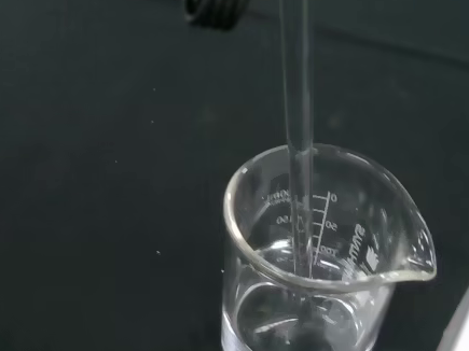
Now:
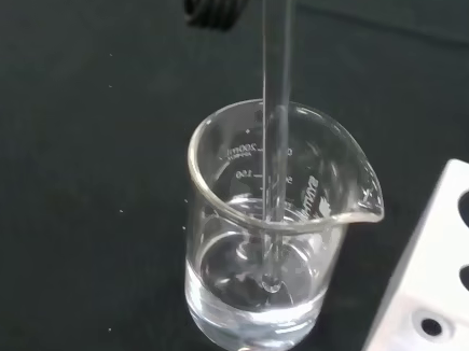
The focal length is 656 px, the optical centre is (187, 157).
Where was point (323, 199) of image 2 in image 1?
[371, 249]
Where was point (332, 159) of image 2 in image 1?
[382, 205]
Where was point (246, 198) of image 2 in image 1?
[286, 244]
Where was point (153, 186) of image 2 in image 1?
[193, 226]
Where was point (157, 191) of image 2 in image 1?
[197, 230]
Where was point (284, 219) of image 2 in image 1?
[328, 266]
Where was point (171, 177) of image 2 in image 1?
[212, 216]
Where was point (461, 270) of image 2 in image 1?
out of view
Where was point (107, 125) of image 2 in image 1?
[148, 161]
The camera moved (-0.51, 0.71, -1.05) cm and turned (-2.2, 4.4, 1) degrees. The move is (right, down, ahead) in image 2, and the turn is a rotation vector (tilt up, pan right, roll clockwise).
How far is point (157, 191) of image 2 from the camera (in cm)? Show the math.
In image 1: (197, 230)
Lens distortion: small
Corrected for the turn = (197, 230) rotated by (2.2, -4.4, -1) degrees = (148, 205)
Shift in y = 205 − 191 = 14 px
Pixels from centre = 205 − 157 = 48 px
Depth = (focal length × move down − pixels from centre × move ahead) ÷ shift = (656 × 0.71 − 48 × (-1.05)) ÷ 14 = (465.76 − (-50.4)) ÷ 14 = 516.16 ÷ 14 = 36.9 cm
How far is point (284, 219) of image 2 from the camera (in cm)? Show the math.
In image 1: (328, 266)
Lens distortion: small
Corrected for the turn = (328, 266) rotated by (2.2, -4.4, -1) degrees = (277, 237)
Shift in y = 237 − 219 = 18 px
Pixels from centre = 237 − 157 = 80 px
Depth = (focal length × move down − pixels from centre × move ahead) ÷ shift = (656 × 0.71 − 80 × (-1.05)) ÷ 18 = (465.76 − (-84)) ÷ 18 = 549.76 ÷ 18 = 30.5 cm
